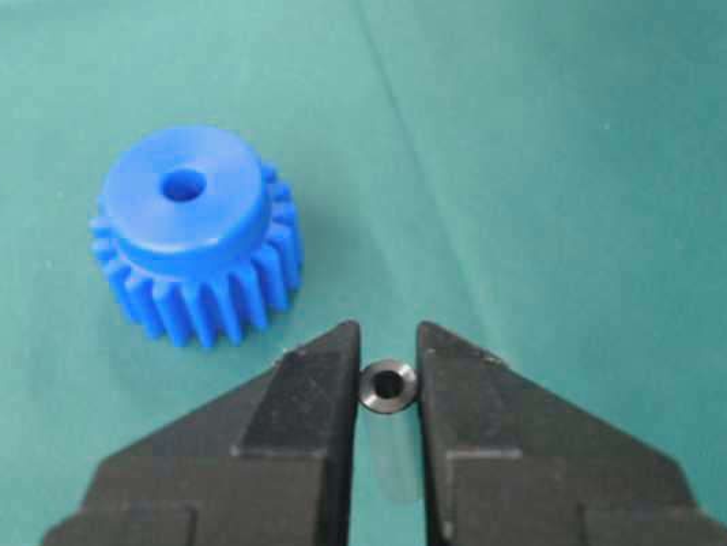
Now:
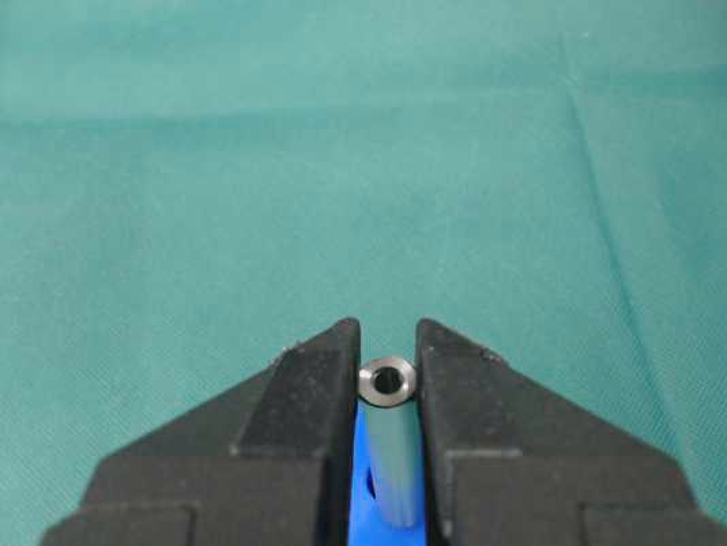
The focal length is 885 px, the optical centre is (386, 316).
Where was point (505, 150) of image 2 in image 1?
out of view
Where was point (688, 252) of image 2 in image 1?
[437, 50]
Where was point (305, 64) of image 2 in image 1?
out of view
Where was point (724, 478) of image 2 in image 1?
[467, 197]
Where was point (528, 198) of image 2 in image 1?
[309, 27]
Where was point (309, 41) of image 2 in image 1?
out of view
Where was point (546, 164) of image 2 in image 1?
[323, 2]
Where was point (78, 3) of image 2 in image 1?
out of view
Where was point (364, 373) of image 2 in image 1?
moved
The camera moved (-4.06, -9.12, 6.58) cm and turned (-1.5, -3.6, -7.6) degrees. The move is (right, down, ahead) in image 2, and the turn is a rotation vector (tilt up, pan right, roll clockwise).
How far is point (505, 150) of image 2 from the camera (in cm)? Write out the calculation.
Same point in image 1: out of view, so can't triangulate
Depth ≈ 31.0 cm
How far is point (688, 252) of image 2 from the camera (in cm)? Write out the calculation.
Same point in image 1: (437, 50)
Lens distortion: small
With the camera's turn undone = (437, 50) rotated by (1.5, 3.6, 7.6) degrees = (530, 36)
Parallax in y = 36 - 252 = -216 px
Pixels from centre = 36 - 316 = -280 px
Depth = (focal length · move down - pixels from centre · move ahead) / parallax = (885 · (-9.12) - (-280) · 6.58) / (-216) = (-8071.2 - (-1842.4)) / (-216) = -6228.8 / (-216) = 28.8 cm
